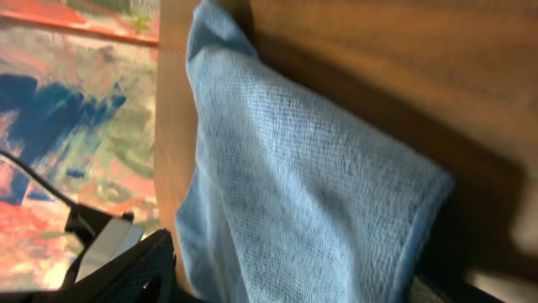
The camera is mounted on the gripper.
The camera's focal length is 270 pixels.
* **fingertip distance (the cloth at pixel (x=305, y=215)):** 0.9 inches.
